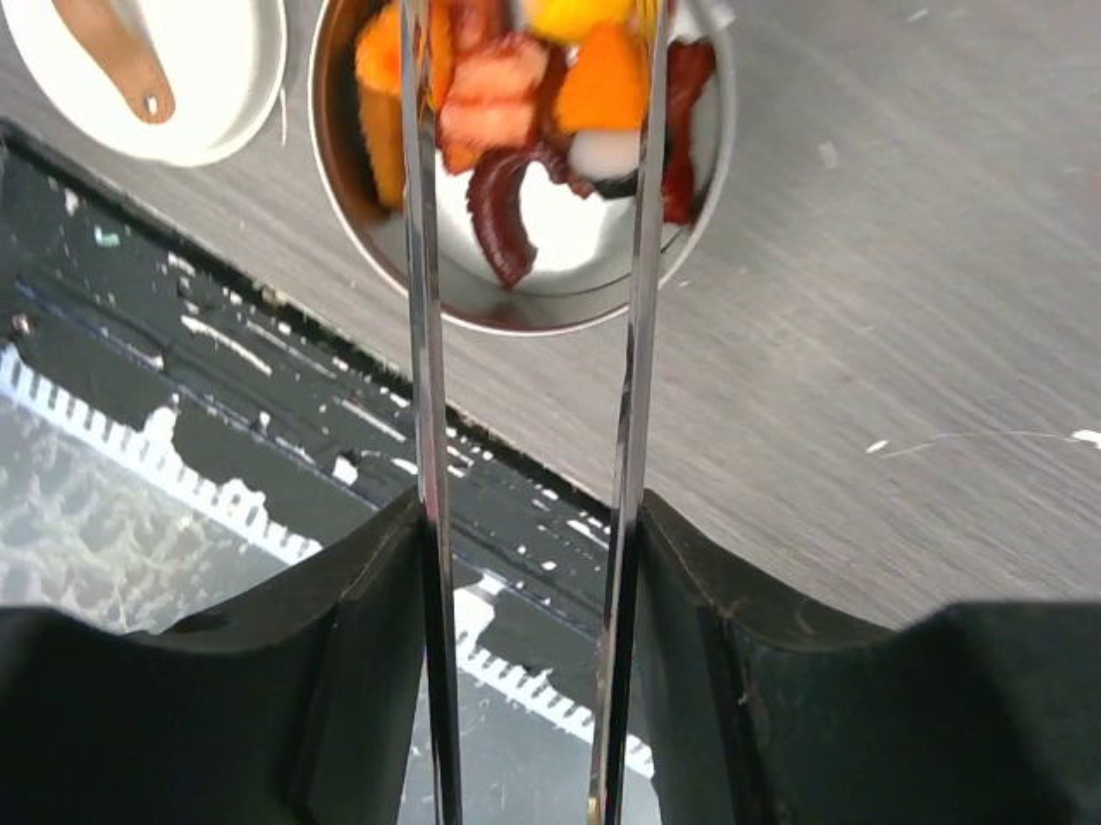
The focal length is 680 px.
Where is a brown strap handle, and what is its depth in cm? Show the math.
Pixel: (121, 52)
Opposite edges: (100, 68), (138, 38)
Apparent size = sqrt((138 - 100)^2 + (68 - 38)^2) = 48 px
Physical size ≈ 1.8 cm
Depth = focal length * physical size / apparent size = 680 * 1.8 / 48 = 25.5 cm
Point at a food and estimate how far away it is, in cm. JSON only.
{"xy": [513, 107], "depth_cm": 22.3}
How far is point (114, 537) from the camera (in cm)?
38.5
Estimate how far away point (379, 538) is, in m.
0.109
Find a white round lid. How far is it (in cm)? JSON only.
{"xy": [219, 50], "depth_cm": 25.2}
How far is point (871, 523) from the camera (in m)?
0.307
